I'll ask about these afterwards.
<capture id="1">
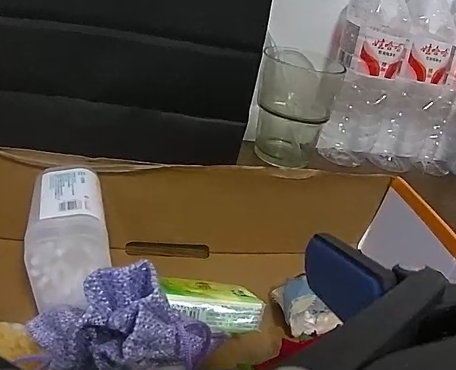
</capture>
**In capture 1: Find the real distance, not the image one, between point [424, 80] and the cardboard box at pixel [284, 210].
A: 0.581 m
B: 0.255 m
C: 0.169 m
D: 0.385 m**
B

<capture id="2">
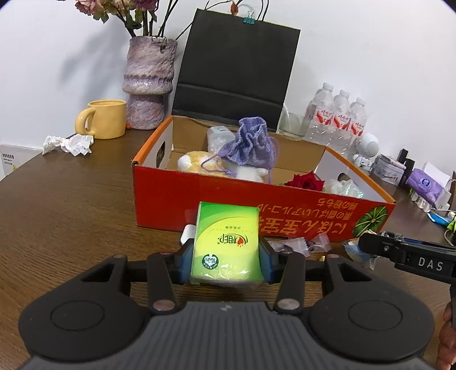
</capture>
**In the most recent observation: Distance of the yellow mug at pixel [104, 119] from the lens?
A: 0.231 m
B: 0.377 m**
B

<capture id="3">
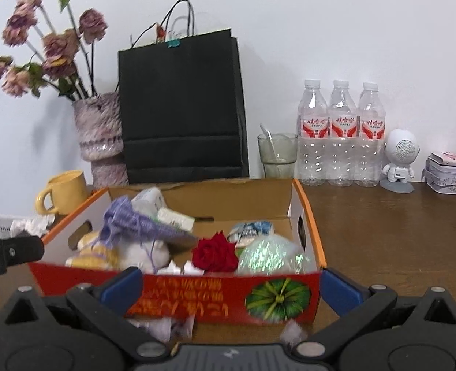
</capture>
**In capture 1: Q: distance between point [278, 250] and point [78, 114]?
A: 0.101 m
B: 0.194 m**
B

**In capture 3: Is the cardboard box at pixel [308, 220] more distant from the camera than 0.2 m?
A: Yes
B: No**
A

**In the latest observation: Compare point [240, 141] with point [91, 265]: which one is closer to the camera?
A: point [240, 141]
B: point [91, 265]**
B

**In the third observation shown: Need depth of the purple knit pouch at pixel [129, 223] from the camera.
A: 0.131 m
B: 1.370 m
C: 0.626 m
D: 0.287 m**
D

